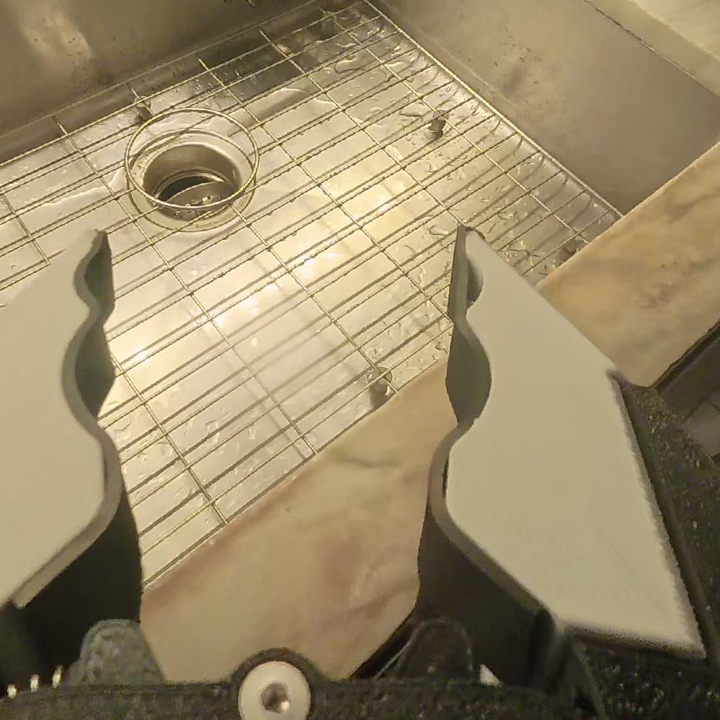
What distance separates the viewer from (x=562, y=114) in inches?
22.41

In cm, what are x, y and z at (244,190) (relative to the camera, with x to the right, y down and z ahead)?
(-10.5, -15.1, 53.4)

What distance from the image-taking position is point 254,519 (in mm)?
271

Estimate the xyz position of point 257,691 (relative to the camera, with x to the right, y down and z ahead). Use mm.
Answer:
(-10, 29, 58)

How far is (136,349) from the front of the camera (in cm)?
47.3

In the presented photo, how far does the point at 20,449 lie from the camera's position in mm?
77

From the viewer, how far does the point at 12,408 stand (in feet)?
0.270

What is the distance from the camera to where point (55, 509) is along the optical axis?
0.071 m

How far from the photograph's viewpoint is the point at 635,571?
0.072 metres

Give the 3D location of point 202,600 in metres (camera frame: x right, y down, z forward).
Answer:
(-0.065, 0.095, 0.254)

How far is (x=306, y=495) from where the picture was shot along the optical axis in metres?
0.278

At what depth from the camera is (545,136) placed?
23.48 inches
